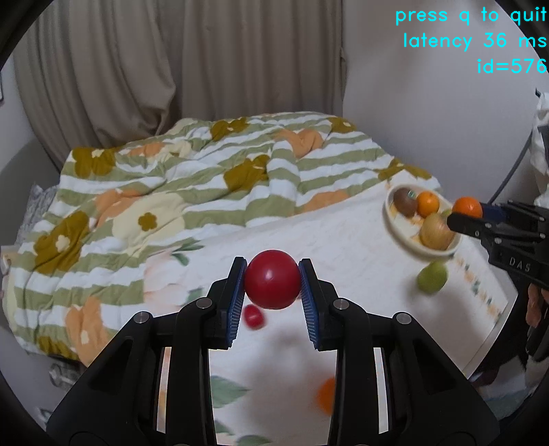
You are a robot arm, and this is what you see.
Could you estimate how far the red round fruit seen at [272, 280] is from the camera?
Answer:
Approximately 9.9 cm
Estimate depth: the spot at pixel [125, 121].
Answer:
Approximately 91.8 cm
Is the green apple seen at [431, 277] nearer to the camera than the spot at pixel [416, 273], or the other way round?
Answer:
The green apple seen at [431, 277]
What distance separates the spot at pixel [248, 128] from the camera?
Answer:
Approximately 105.2 cm
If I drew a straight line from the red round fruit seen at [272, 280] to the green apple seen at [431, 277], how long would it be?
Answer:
Approximately 29.7 cm
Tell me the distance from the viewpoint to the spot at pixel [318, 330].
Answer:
Approximately 6.4 cm
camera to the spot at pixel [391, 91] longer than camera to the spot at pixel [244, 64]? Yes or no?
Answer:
No
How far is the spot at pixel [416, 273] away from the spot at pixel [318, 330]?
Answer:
Approximately 33.7 cm
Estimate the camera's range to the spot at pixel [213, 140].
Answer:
Approximately 99.6 cm
